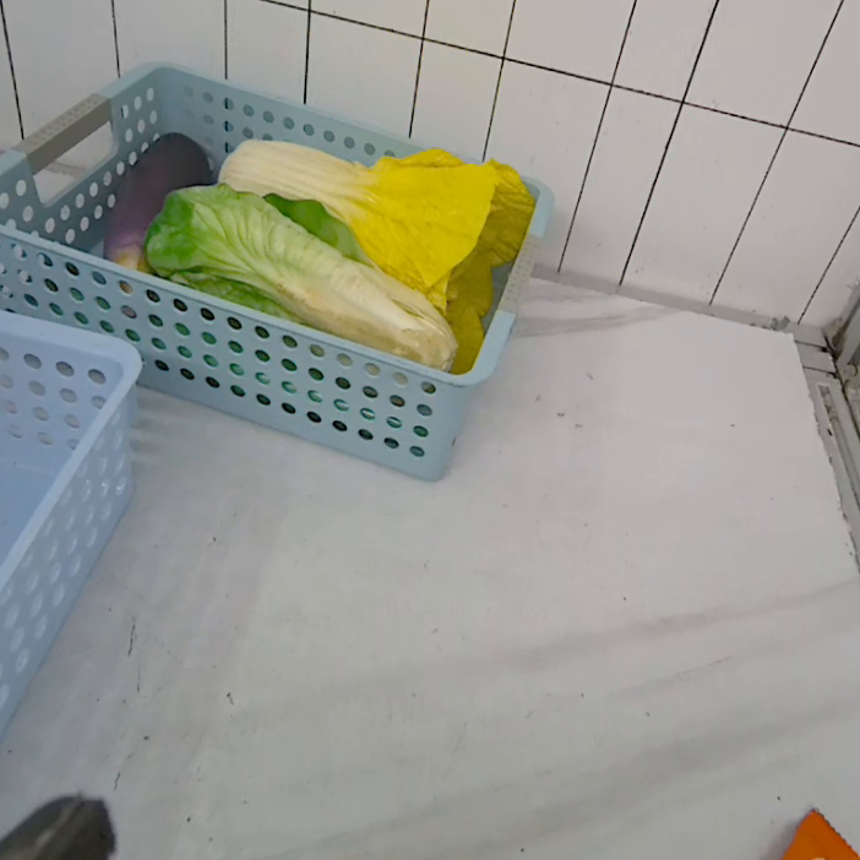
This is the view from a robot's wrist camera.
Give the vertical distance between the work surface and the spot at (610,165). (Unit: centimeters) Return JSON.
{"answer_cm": 7.9}

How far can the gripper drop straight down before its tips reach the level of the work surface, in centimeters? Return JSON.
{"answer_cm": 25.5}

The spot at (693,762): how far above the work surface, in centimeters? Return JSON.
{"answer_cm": 0.0}

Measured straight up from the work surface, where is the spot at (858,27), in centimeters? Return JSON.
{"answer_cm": 20.8}

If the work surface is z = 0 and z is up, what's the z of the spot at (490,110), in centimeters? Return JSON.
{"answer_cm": 9.7}

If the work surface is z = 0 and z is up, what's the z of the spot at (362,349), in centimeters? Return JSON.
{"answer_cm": 8.1}

